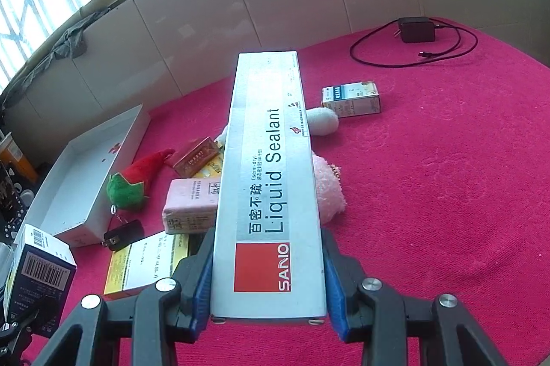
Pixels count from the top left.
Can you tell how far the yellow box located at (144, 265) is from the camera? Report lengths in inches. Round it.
approx. 8 in
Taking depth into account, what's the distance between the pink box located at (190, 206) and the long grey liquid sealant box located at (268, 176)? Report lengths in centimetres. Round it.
approx. 10 cm
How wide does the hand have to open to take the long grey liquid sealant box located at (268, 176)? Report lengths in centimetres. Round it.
approx. 4 cm
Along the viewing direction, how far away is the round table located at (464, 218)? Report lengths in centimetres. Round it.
approx. 17 cm
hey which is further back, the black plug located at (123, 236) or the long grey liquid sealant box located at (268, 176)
the black plug
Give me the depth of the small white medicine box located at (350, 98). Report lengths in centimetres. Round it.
approx. 29 cm
